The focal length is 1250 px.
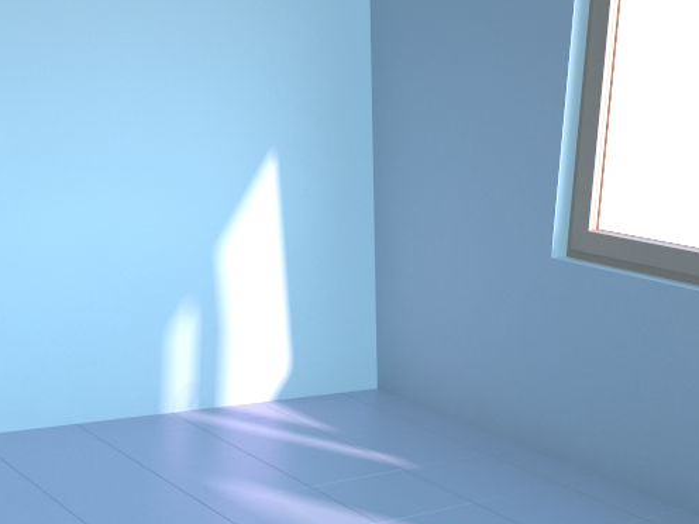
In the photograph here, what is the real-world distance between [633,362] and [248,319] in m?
1.50

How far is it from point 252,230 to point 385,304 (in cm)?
70

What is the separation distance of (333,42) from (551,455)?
186cm

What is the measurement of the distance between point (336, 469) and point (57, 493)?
3.11 ft

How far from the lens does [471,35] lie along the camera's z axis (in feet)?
15.5

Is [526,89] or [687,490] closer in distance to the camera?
[687,490]

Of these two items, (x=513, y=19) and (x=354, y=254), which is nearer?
(x=513, y=19)

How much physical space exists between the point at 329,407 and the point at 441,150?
43.6 inches

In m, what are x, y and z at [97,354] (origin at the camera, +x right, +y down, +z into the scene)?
(-0.92, 0.34, 4.53)

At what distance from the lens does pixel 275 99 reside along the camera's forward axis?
492cm

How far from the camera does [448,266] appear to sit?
16.1 ft

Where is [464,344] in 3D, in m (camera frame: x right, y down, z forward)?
(0.44, 0.32, 4.85)

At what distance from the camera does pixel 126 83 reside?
4523 mm

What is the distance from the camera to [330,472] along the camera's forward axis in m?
4.19

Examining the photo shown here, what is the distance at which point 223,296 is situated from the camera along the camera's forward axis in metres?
4.81

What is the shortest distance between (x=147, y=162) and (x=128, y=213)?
202 mm

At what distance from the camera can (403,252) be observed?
16.8ft

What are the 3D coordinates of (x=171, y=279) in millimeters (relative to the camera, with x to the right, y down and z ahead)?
(-670, 66, 4663)

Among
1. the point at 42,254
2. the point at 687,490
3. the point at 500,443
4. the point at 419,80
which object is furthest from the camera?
the point at 419,80

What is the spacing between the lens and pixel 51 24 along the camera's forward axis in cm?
434

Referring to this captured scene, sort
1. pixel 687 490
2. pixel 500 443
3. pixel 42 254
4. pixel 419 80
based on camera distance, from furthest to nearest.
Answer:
pixel 419 80 → pixel 500 443 → pixel 42 254 → pixel 687 490

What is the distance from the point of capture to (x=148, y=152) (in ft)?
15.0
